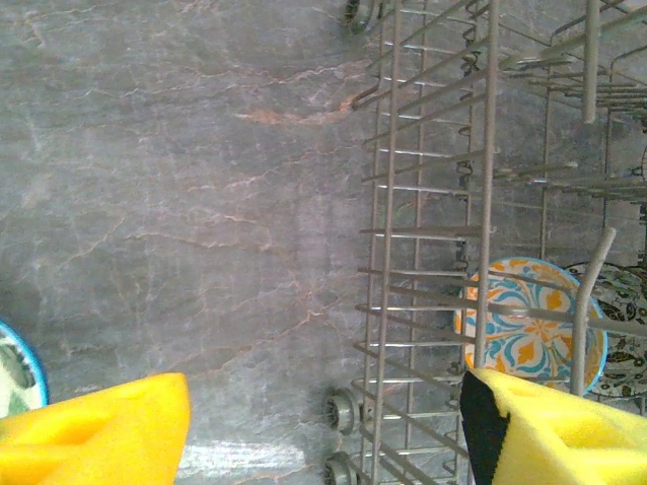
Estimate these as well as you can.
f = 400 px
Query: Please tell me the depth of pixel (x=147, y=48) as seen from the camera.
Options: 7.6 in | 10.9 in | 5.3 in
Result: 10.9 in
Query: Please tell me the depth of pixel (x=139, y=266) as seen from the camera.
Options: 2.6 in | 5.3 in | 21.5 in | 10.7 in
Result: 10.7 in
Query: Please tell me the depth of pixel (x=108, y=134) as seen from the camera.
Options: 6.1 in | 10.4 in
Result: 10.4 in
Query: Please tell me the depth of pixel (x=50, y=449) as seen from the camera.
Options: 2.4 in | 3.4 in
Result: 2.4 in
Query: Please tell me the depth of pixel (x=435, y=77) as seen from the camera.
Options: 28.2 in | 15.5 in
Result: 15.5 in
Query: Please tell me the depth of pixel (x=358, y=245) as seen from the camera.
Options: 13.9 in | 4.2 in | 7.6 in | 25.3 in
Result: 13.9 in
